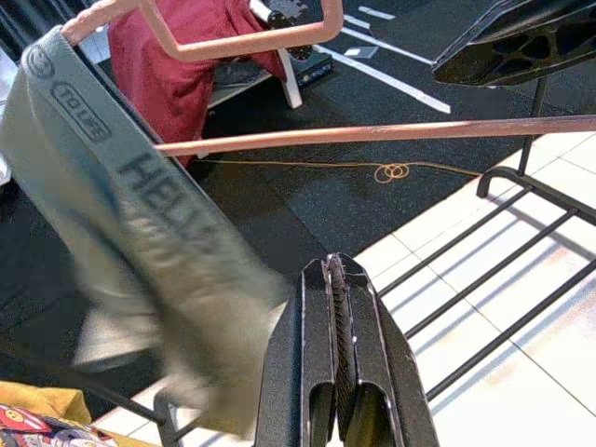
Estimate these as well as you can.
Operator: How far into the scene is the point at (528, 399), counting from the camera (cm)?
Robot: ~74.0 cm
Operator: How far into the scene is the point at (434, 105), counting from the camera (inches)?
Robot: ~52.0 in
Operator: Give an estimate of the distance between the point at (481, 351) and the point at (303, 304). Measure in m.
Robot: ~0.747 m
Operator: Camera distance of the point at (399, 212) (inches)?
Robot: ~41.8 in
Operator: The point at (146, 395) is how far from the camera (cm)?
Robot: ~87.5 cm
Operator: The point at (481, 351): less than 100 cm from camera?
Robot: Yes
